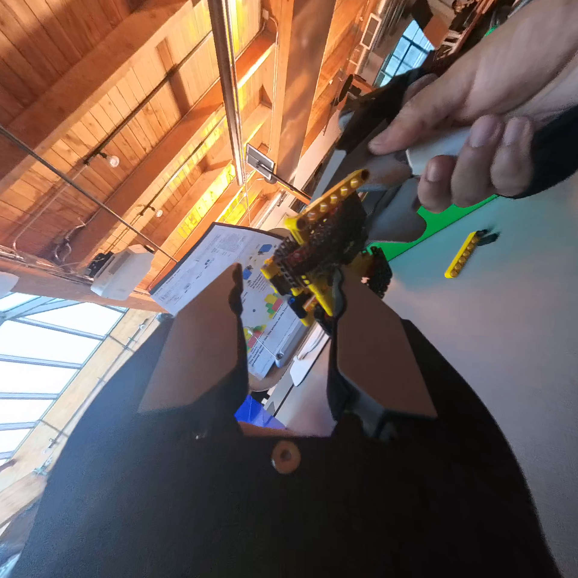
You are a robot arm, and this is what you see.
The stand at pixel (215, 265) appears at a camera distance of 0.616 metres.
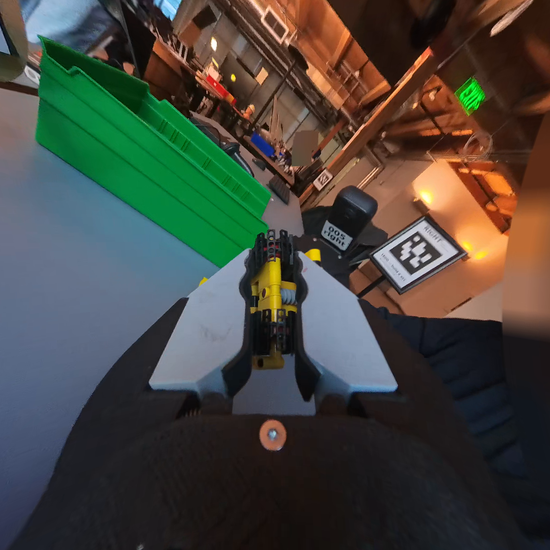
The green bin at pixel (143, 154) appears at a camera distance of 0.265 metres.
